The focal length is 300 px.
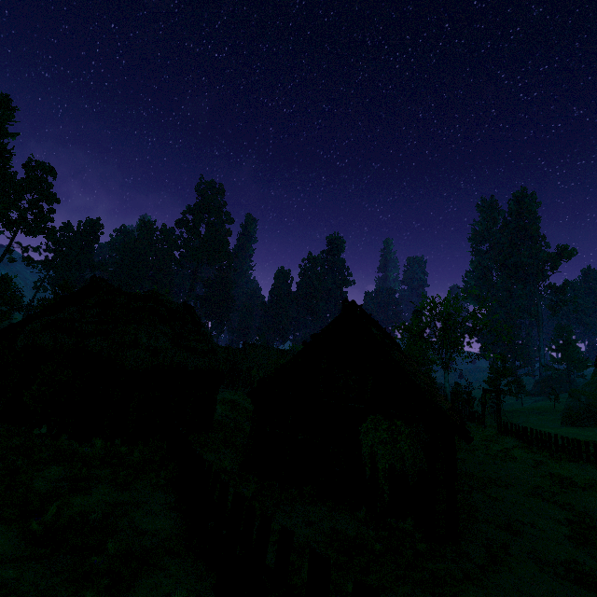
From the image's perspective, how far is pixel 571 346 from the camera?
67.6 metres

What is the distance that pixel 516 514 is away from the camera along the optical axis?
42.1ft

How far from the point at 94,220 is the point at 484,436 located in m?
89.5

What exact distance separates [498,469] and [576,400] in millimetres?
33369

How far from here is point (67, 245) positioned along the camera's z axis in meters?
65.1

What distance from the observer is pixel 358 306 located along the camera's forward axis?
1434 cm

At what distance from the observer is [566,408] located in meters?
41.6

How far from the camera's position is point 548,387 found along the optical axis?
75812 mm

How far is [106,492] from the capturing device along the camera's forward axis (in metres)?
6.78

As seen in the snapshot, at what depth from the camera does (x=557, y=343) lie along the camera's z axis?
2810 inches

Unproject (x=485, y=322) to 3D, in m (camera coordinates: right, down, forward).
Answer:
(22.46, 2.86, 35.84)

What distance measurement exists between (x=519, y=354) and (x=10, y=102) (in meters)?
116

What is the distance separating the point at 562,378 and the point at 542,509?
272 ft

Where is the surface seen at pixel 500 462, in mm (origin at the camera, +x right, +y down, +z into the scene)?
(13859, 11234, 20484)

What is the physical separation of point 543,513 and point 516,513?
1671 millimetres

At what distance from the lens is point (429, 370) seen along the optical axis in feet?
194

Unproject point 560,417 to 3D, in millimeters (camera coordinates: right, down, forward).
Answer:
(41061, 18664, 46844)

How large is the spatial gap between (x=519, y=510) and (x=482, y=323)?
26684mm
